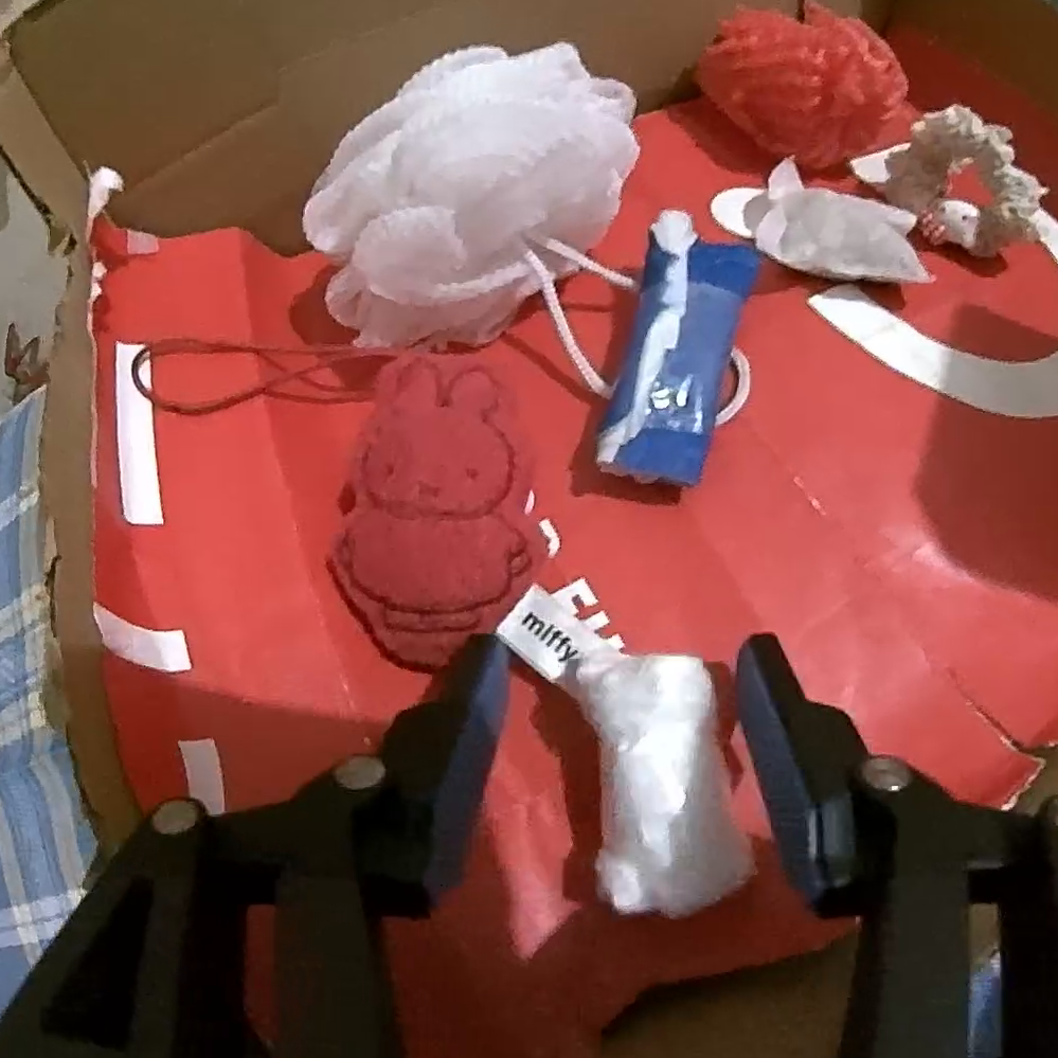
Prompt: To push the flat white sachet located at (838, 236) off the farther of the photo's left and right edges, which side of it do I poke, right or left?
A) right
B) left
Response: A

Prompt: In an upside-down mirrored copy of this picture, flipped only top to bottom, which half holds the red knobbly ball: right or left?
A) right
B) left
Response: A

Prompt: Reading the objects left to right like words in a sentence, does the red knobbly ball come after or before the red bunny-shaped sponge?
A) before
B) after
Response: B

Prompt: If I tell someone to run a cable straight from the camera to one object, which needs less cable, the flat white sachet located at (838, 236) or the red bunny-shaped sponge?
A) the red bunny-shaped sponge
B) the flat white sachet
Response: A

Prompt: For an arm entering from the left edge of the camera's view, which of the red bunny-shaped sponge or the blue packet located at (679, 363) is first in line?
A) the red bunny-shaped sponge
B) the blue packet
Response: A

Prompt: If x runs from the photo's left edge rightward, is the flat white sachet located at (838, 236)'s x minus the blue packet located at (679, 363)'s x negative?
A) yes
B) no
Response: B

